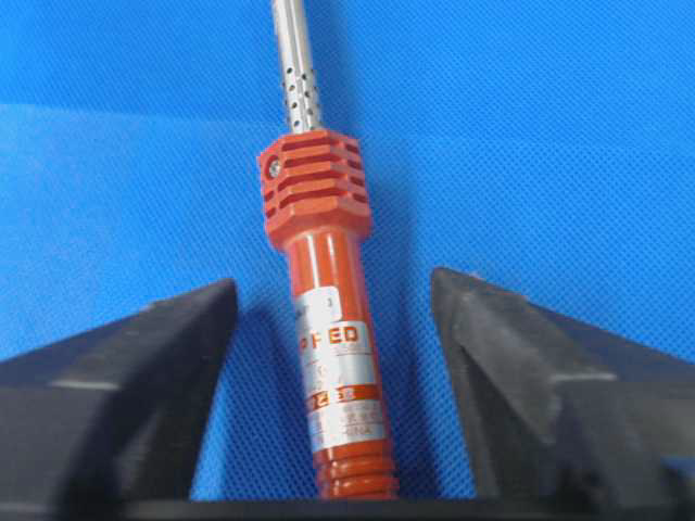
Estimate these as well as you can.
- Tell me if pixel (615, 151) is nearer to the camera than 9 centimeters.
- no
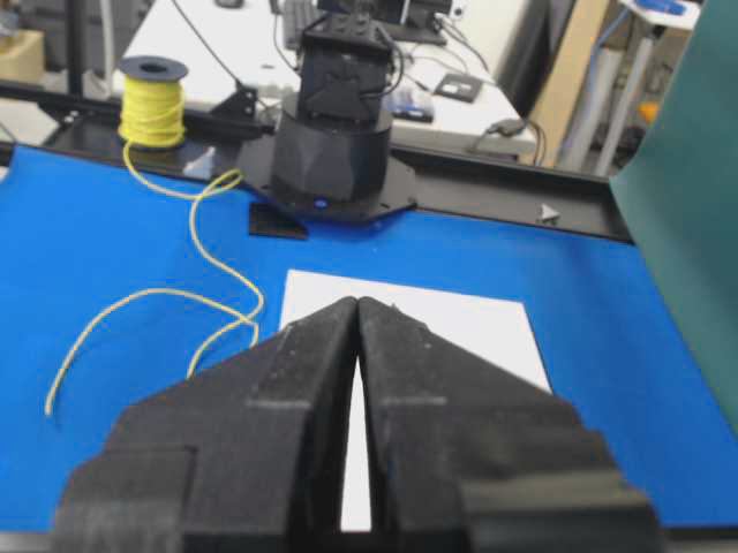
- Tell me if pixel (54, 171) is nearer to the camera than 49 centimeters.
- no
